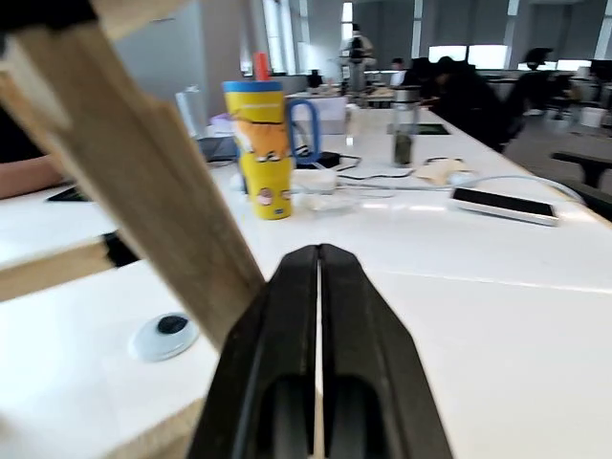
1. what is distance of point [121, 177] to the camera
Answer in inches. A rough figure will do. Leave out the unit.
3
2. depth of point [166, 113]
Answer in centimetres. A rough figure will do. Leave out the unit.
8
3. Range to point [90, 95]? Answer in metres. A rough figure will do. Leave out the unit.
0.07
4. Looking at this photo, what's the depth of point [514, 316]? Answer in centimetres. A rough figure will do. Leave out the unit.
28
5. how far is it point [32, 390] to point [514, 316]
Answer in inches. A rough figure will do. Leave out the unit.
16
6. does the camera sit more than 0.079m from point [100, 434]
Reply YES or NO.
YES
